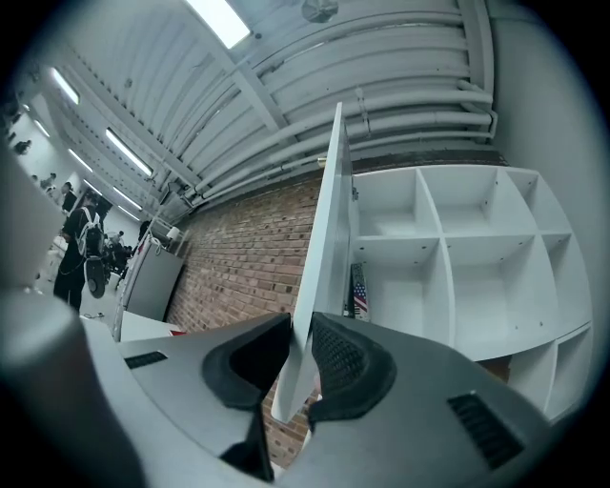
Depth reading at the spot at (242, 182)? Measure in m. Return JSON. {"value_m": 1.56}
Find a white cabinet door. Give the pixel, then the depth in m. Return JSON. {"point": [324, 238], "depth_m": 0.12}
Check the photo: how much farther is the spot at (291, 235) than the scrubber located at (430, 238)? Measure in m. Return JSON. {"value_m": null}
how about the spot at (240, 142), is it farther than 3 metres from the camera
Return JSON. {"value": false}
